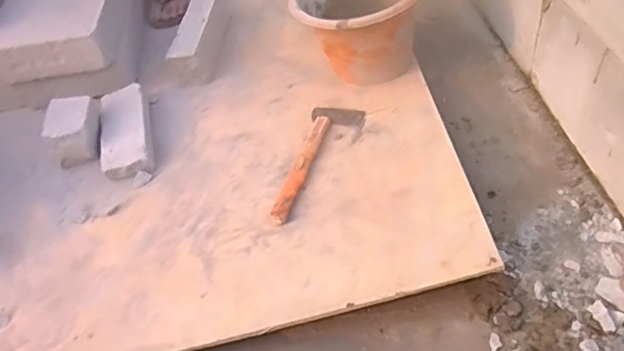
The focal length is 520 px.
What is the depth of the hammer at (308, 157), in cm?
84.8
